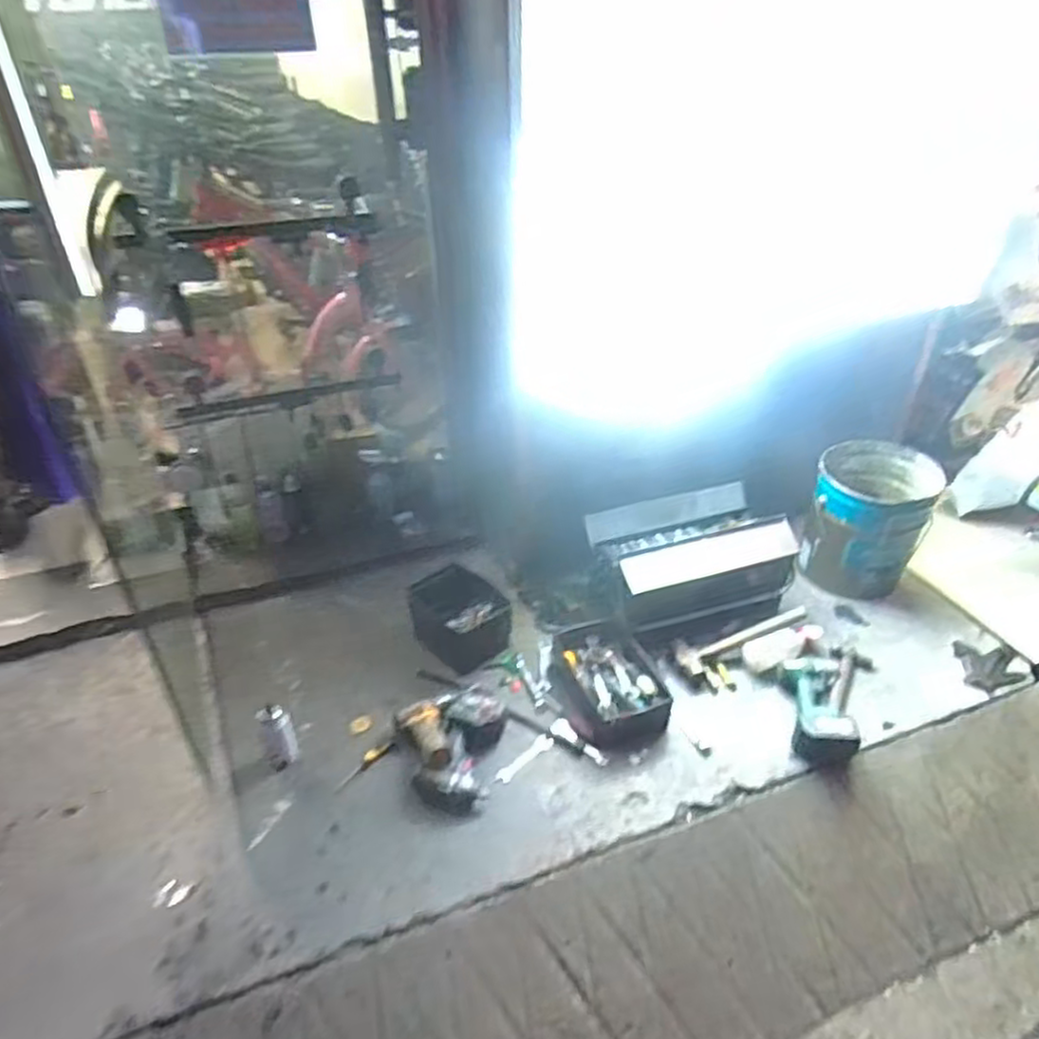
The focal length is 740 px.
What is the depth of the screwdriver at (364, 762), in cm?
154.0
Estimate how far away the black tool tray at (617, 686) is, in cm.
168.2
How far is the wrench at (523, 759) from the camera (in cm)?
156.8
